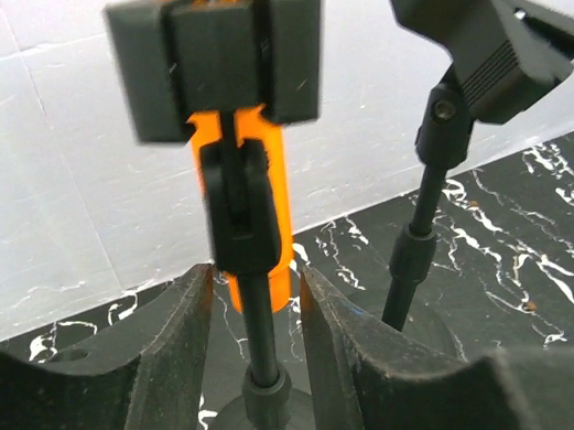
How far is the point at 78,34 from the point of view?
0.844ft

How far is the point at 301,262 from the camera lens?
430 mm

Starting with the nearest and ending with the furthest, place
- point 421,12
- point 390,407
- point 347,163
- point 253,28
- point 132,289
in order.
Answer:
point 390,407 → point 253,28 → point 421,12 → point 132,289 → point 347,163

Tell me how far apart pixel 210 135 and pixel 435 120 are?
127mm

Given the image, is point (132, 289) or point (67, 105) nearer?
point (67, 105)

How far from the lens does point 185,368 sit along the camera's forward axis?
0.096 meters

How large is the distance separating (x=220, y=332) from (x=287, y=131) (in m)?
0.186

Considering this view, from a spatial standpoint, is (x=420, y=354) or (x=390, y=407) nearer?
(x=390, y=407)

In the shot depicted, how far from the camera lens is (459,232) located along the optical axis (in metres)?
0.457

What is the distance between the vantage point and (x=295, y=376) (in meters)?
0.348

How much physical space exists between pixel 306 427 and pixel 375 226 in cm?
22.1

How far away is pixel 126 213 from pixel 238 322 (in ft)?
0.449

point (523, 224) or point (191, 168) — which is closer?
point (191, 168)

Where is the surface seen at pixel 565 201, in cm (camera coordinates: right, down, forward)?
(30.3, -1.5, 48.5)

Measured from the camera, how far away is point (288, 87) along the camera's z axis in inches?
3.04

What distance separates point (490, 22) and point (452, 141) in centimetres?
5.6

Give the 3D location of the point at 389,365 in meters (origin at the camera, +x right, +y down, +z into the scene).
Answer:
(0.015, 0.022, 0.065)

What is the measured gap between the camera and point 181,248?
405 mm

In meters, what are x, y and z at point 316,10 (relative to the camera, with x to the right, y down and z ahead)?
(0.005, -0.034, 0.073)

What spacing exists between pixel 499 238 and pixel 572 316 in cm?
9.6

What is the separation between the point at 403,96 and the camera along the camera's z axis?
16.25 inches

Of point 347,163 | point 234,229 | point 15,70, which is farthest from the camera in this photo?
point 347,163

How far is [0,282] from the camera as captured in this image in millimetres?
338
